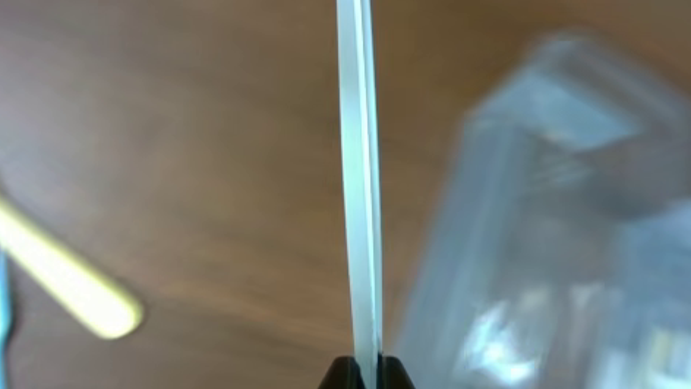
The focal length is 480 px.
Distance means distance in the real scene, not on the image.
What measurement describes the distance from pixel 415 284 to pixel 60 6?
0.933ft

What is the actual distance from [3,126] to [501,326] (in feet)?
1.120

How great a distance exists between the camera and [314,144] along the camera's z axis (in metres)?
0.328

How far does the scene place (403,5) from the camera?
0.368 meters

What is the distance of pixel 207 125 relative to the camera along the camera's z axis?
0.310 m

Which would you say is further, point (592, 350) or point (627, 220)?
point (627, 220)

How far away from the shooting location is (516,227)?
1.176ft

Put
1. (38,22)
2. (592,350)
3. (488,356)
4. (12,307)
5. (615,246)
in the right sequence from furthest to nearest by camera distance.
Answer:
(615,246) → (592,350) → (488,356) → (38,22) → (12,307)

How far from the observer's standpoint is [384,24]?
0.361 m

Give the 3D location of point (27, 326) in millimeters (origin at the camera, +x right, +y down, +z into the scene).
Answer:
(-172, 72, 262)

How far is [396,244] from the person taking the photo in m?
0.329

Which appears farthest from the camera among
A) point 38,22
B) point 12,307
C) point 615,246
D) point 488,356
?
point 615,246

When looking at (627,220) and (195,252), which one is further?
(627,220)

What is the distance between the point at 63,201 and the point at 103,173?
26mm

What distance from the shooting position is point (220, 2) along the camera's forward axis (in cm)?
32.9

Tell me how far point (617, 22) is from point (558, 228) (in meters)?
0.213

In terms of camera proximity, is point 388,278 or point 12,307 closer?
point 12,307

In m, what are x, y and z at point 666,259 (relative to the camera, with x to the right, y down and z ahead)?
(0.278, 0.056, 0.392)

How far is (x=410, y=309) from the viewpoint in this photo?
1.059ft

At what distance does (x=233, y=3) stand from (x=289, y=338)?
226 millimetres

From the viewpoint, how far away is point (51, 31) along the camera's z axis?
29.6 cm

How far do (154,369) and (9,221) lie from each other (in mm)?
114

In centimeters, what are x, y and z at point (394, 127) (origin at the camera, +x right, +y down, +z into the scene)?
(3.6, -4.8, 34.6)
